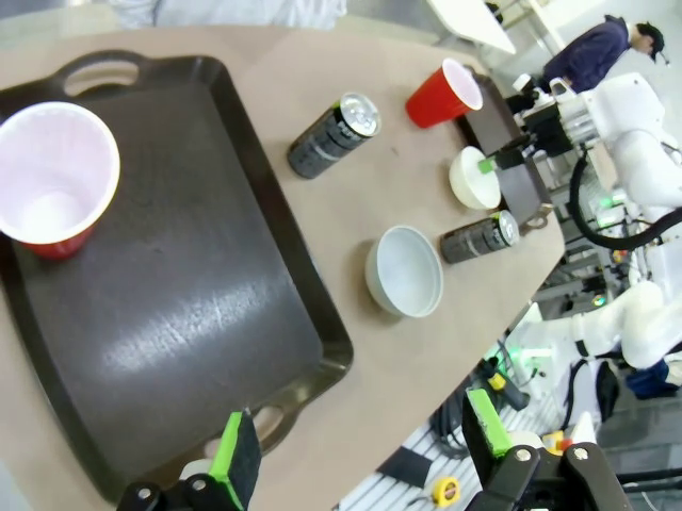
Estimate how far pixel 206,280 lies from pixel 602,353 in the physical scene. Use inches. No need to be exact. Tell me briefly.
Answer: The estimated distance from pixel 206,280 to pixel 602,353 is 35 in.
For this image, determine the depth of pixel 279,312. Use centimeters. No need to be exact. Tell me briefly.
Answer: From where the picture was taken, pixel 279,312 is about 38 cm away.
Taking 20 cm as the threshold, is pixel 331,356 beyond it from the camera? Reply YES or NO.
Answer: YES.
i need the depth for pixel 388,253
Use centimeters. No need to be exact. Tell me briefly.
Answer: From where the picture was taken, pixel 388,253 is about 49 cm away.
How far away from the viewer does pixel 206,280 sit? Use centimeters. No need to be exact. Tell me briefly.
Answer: Pixel 206,280 sits 34 cm from the camera.
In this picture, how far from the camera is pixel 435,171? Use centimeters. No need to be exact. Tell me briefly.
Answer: The camera sees pixel 435,171 at a depth of 63 cm.
